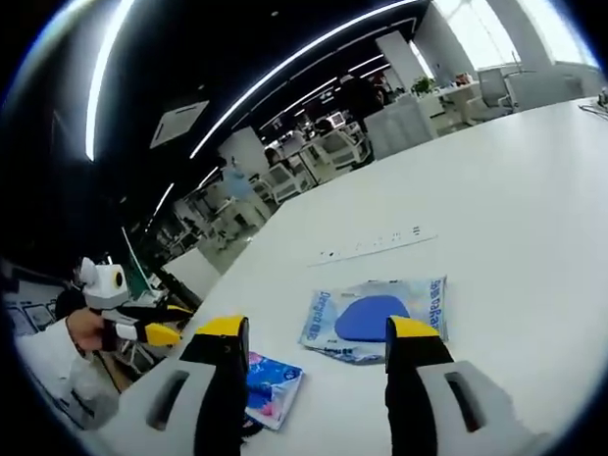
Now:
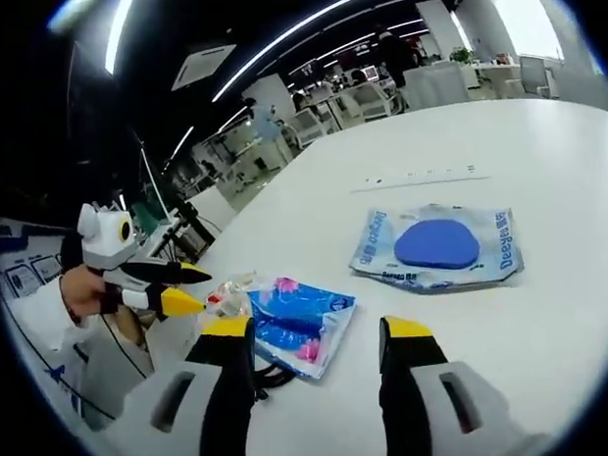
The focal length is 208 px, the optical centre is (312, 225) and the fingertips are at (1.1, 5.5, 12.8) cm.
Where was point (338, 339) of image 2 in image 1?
[289, 401]
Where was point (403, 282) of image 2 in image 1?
[340, 356]
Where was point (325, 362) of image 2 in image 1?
[280, 418]
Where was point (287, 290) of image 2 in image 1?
[252, 362]
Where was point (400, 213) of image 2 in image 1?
[342, 291]
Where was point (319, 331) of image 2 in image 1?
[271, 397]
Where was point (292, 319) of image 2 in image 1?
[254, 386]
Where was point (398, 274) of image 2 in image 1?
[336, 349]
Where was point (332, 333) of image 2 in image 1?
[283, 398]
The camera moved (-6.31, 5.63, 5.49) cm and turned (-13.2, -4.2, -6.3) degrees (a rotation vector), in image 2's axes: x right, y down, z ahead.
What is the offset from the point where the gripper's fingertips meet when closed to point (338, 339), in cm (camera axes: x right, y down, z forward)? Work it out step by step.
In image 1: (289, 401)
Lens distortion: too large to triangulate
Depth by eye ≈ 19.3 cm
Right of the camera ≈ 2.7 cm
Down from the camera ≈ 11.9 cm
From the fingertips = (right, down, depth) − fingertips = (2.7, 11.9, 19.3) − (1.1, 5.5, 12.8) = (1.6, 6.4, 6.5) cm
Between the fingers? no
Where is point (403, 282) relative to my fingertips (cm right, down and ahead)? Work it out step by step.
In image 1: (340, 356)
Lens distortion: too large to triangulate
Depth by eye ≈ 21.1 cm
Right of the camera ≈ 10.2 cm
Down from the camera ≈ 6.4 cm
From the fingertips = (right, down, depth) − fingertips = (10.2, 6.4, 21.1) − (1.1, 5.5, 12.8) = (9.1, 0.9, 8.3) cm
Between the fingers? no
